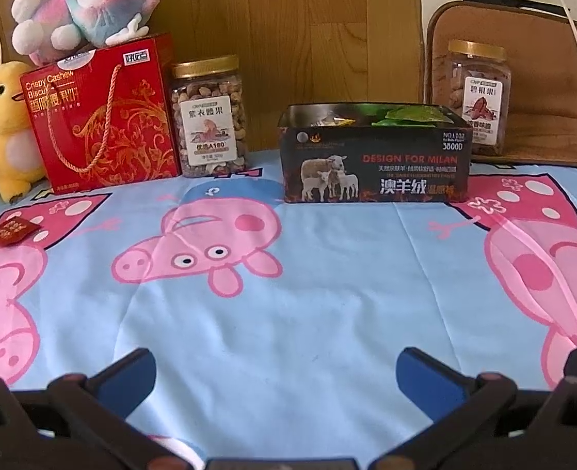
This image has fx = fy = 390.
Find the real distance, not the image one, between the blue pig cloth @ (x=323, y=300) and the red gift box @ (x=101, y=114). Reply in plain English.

That's roughly 376 millimetres.

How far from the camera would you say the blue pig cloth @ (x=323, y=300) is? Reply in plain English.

The depth is 279 millimetres.

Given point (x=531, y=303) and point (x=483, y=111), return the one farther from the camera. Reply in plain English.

Point (x=483, y=111) is farther.

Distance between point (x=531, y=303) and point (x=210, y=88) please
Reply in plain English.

approx 417 millimetres

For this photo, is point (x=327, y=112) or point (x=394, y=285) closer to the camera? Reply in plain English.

The closer one is point (x=394, y=285).

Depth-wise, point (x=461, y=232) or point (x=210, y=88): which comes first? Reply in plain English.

Point (x=461, y=232), by the look of it.

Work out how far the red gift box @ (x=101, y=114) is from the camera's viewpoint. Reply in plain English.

Approximately 443 millimetres.

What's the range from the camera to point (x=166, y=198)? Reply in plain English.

437 millimetres, roughly.

